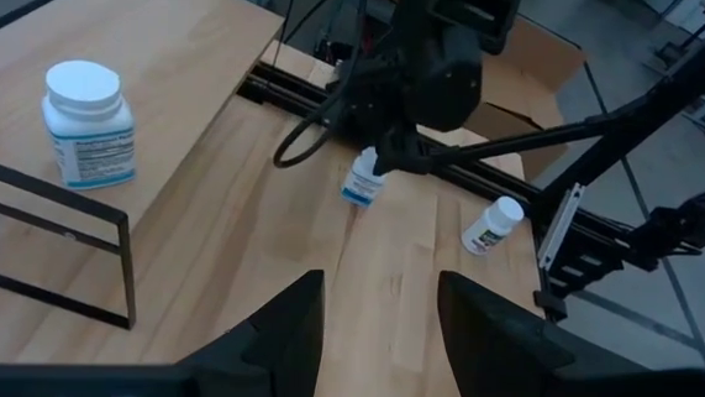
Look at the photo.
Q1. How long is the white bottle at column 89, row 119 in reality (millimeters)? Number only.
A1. 88

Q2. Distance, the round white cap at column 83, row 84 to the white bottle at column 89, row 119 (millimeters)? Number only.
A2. 21

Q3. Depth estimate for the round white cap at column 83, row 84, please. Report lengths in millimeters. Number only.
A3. 246

